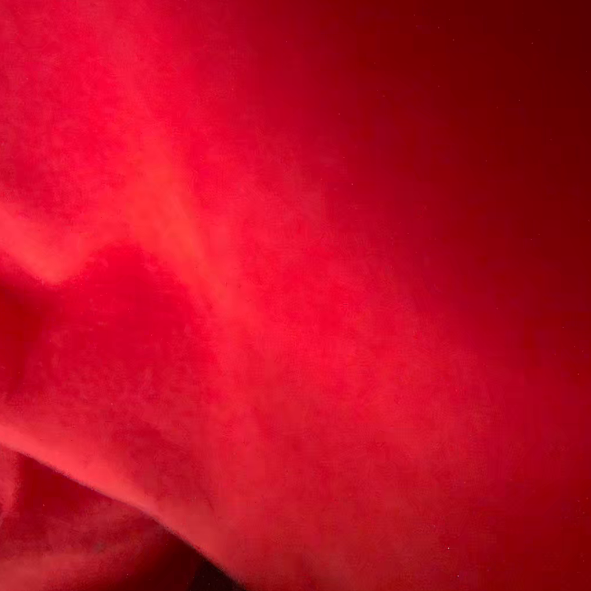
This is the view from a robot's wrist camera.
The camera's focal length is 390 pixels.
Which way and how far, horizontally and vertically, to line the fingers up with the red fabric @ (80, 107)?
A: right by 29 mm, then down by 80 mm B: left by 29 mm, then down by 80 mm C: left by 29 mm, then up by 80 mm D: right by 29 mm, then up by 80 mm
C

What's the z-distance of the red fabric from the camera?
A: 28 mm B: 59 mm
B

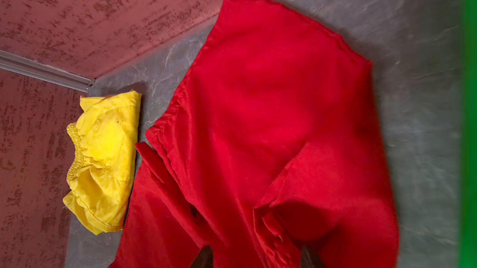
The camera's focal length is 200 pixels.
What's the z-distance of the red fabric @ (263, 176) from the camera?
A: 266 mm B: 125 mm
A

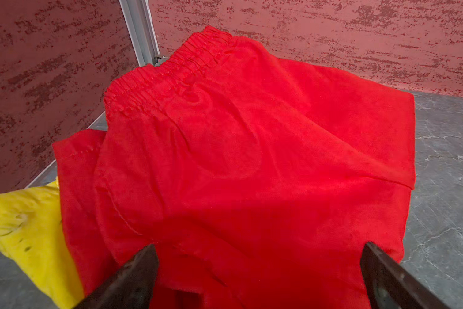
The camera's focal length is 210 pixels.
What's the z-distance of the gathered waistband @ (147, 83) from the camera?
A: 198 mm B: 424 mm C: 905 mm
A

